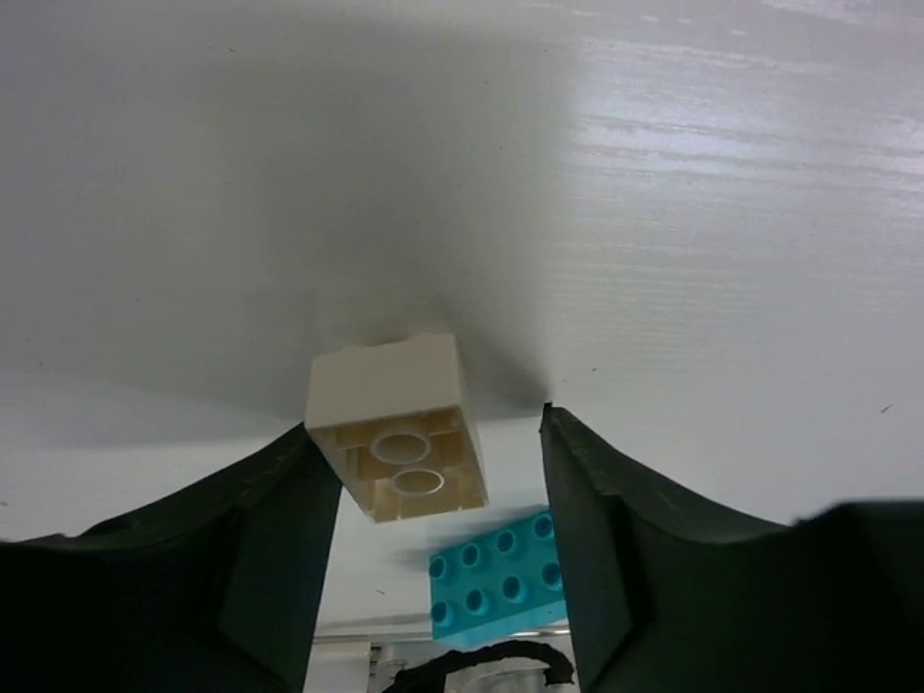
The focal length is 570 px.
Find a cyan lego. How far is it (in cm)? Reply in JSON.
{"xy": [495, 583], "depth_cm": 19.9}
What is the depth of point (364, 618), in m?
0.276
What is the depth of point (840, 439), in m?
0.181
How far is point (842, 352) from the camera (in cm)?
14.6
